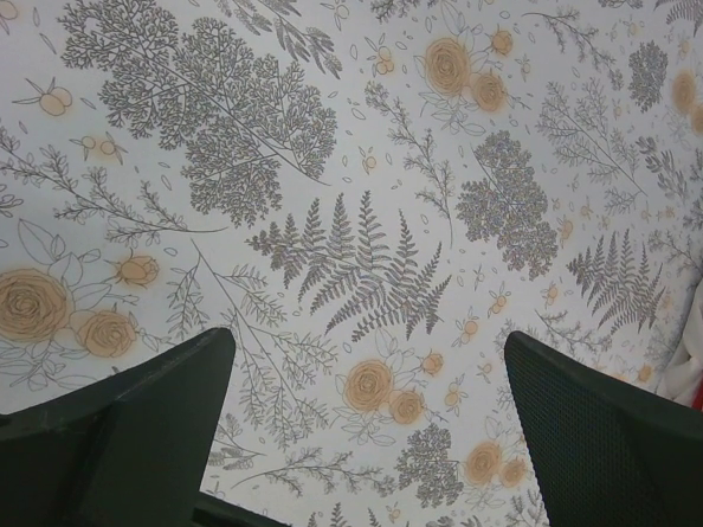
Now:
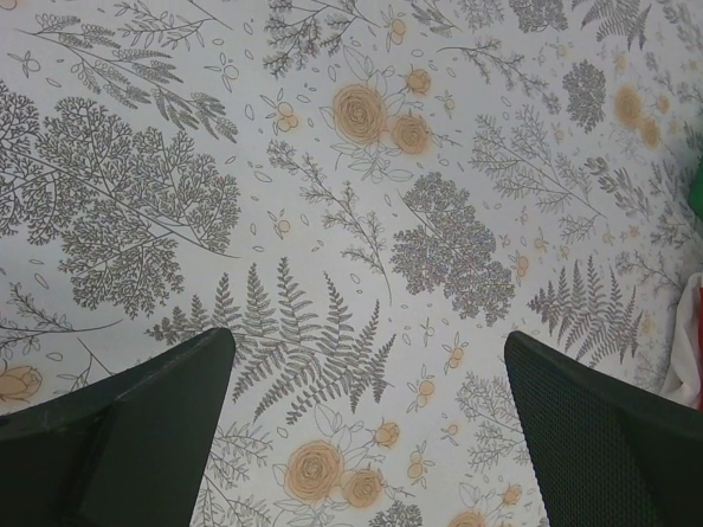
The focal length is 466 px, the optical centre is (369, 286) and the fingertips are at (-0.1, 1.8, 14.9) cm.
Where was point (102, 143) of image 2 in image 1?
[227, 64]
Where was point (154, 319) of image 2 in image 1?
[254, 231]
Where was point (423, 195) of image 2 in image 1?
[491, 151]
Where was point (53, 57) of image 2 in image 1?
out of view
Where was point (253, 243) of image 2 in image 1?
[343, 174]
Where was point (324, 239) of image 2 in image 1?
[403, 179]
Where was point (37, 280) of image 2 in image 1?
[163, 181]
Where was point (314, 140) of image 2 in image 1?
[405, 86]
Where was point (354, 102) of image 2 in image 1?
[444, 55]
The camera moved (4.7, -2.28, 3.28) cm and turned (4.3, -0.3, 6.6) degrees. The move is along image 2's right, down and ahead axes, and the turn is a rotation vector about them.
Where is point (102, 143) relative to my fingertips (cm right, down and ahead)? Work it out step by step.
Match in image 1: (227, 64)
Lens distortion: small
Without the rotation = (227, 64) rotated by (-4.3, 0.3, -6.6) degrees = (212, 123)
Disparity in x = 212 - 102 = 110 px
Pixels from centre = 212 - 369 = -157 px
Depth = (focal length × move right - pixels from centre × move ahead) / disparity = (466 × 4.7 - (-157) × 3.28) / 110 = (2190.2 - (-514.96)) / 110 = 2705.16 / 110 = 24.6 cm
Right of the camera ≈ -14.3 cm
Down from the camera ≈ -7.6 cm
Offset = (right, down, depth) - fingertips = (-14.3, -7.6, 24.6) - (-0.1, 1.8, 14.9) = (-14.2, -9.4, 9.7) cm
Between the fingers? no
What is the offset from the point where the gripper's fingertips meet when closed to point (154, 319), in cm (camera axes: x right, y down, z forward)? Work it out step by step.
Match in image 1: (254, 231)
Lens distortion: small
Without the rotation = (254, 231) rotated by (-4.3, 0.3, -6.6) degrees = (254, 280)
Disparity in x = 254 - 154 = 100 px
Pixels from centre = 254 - 369 = -115 px
Depth = (focal length × move right - pixels from centre × move ahead) / disparity = (466 × 4.7 - (-115) × 3.28) / 100 = (2190.2 - (-377.2)) / 100 = 2567.4 / 100 = 25.7 cm
Right of the camera = (x - centre x) × depth / focal length = (154 - 369) × 25.7 / 466 = -11.9 cm
Down from the camera = (y - centre y) × depth / focal length = (319 - 286) × 25.7 / 466 = 1.8 cm
Offset = (right, down, depth) - fingertips = (-11.9, 1.8, 25.7) - (-0.1, 1.8, 14.9) = (-11.8, 0.0, 10.8) cm
Between the fingers? no
